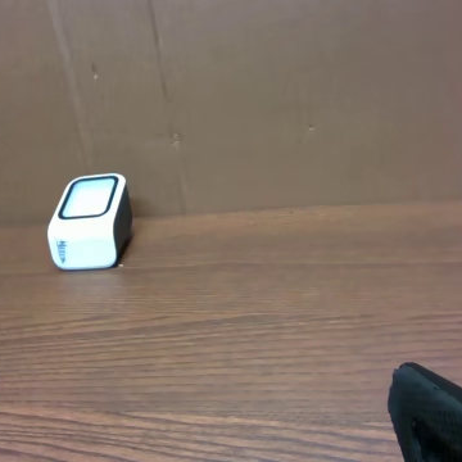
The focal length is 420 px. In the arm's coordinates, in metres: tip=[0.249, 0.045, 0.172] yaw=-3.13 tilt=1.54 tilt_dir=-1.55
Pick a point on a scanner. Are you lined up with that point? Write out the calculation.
Scanner: at (89, 221)
Going straight down, the gripper lands: below the picture
Error right in the picture ≈ -0.153 m
Error up in the picture ≈ 0.401 m
Picture right, in the arm's axes = (cos(yaw), sin(yaw)) = (cos(-3.13), sin(-3.13)) = (-1.000, -0.012)
Picture up, in the arm's axes = (-sin(yaw), cos(yaw)) = (0.012, -1.000)
Move = error right × picture right + error up × picture up = -0.153 × (-1.000, -0.012) + 0.401 × (0.012, -1.000) = (0.158, -0.399) m
New position = tip + move = (0.249, 0.045) + (0.158, -0.399) = (0.407, -0.354) m
Distance to move = √(0.158² + (-0.399)²) = 0.429 m
Lined up (within 0.02 m)? 0.429 ≥ 0.02, so no
